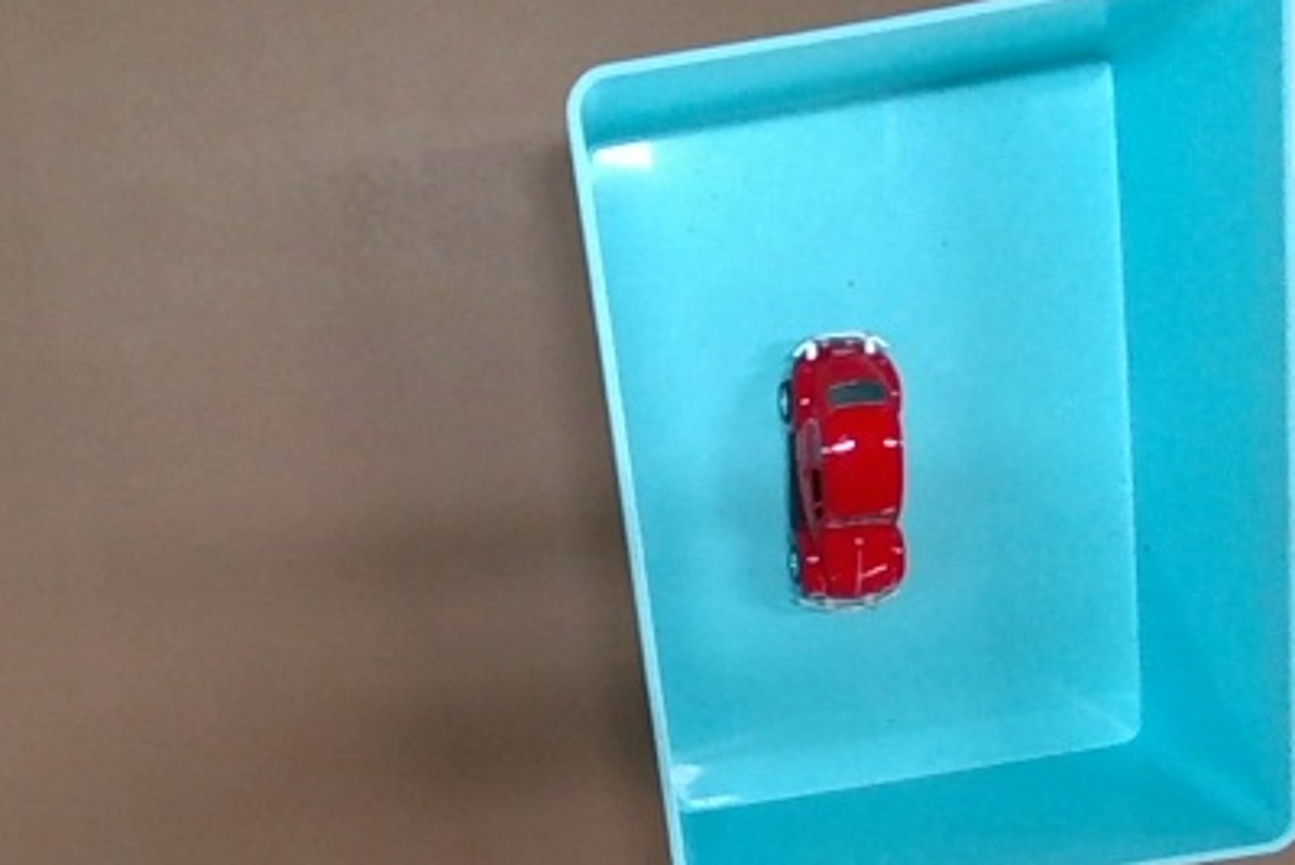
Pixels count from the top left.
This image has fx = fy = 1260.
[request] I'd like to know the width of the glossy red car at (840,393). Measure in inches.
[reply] about 1.7 inches
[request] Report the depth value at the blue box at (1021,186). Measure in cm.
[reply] about 51.1 centimeters
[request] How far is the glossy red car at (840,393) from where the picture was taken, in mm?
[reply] about 497 millimeters
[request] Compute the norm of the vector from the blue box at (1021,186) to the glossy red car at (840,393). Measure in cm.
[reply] about 11.9 centimeters
